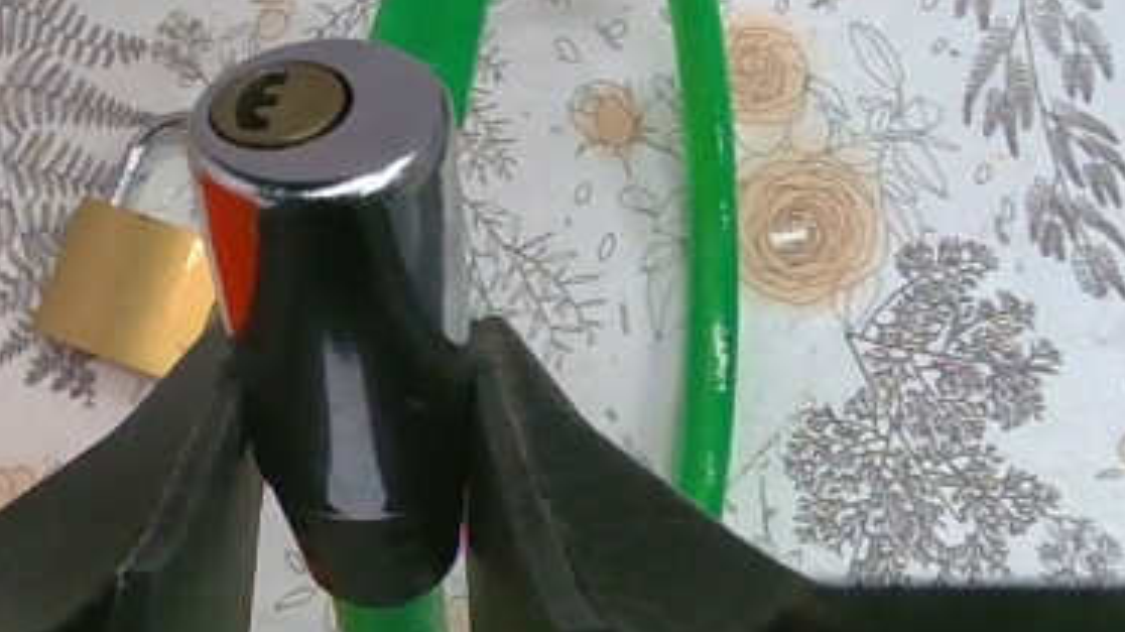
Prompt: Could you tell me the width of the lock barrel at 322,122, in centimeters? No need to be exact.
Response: Approximately 2 cm.

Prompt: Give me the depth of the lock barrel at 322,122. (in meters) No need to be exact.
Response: Approximately 0.10 m.

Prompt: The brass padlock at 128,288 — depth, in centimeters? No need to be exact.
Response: Approximately 34 cm.

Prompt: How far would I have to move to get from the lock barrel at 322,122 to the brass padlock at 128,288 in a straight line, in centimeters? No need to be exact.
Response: Approximately 25 cm.

